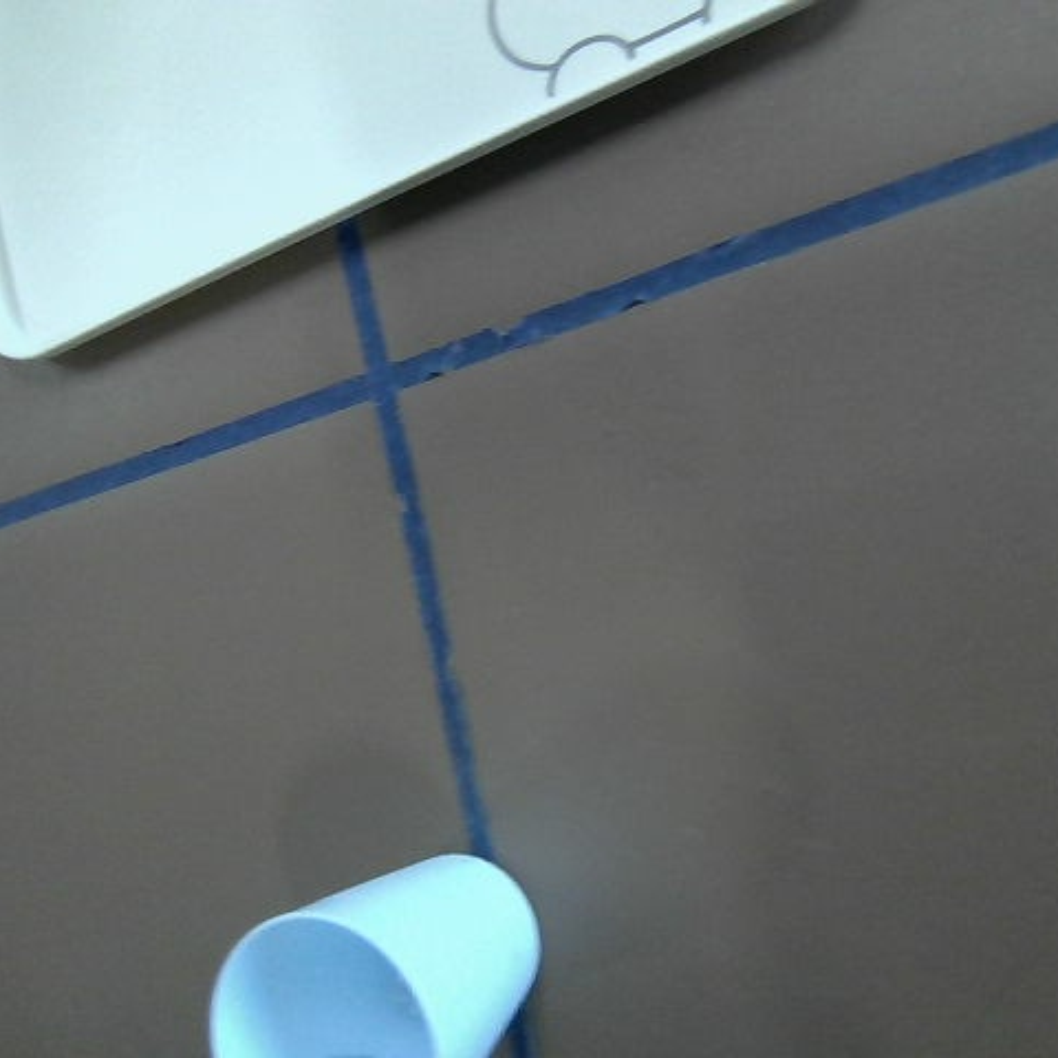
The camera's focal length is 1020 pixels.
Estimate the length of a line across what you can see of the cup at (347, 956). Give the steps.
Actual size ≈ 9.8 cm
Endpoints: (228, 956), (536, 956)
Apparent size = 536 - 228 = 308 px
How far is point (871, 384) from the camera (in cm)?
30.6
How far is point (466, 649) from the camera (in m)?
0.358
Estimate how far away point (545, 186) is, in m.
0.342
